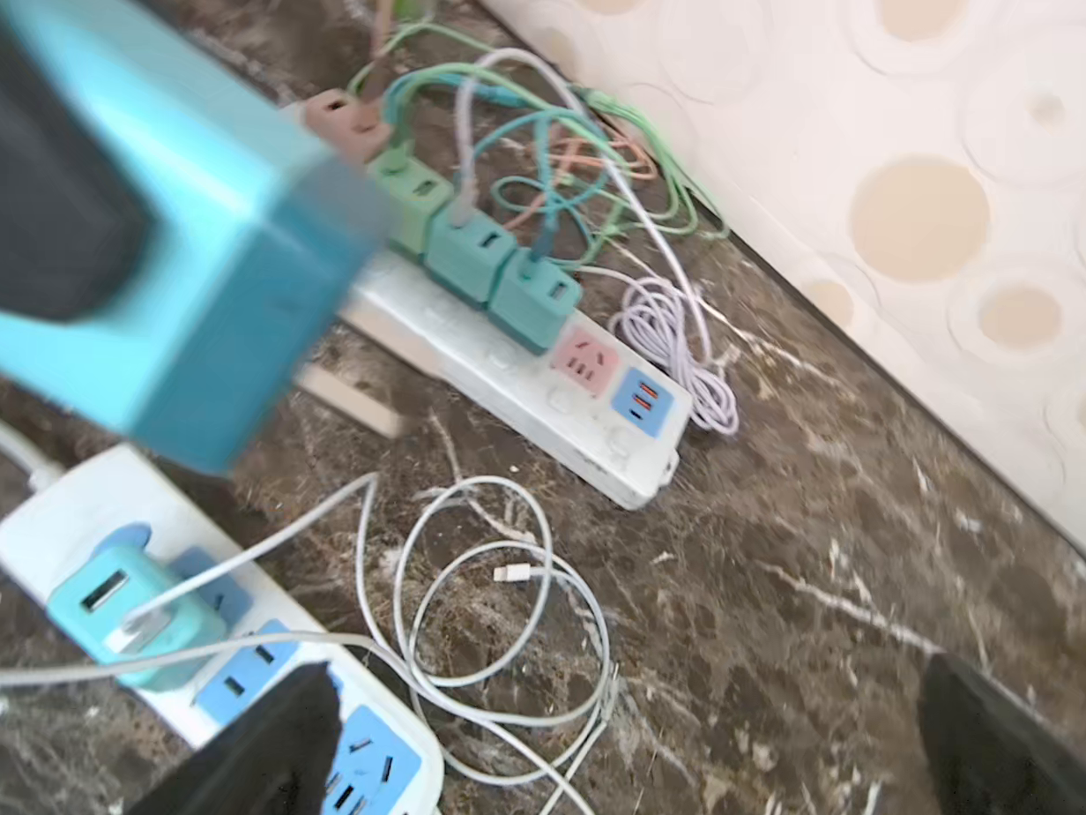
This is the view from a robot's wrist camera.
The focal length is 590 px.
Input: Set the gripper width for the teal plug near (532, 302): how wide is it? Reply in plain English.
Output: A grasp on the teal plug near (532, 302) requires a jaw opening of about 39 millimeters.
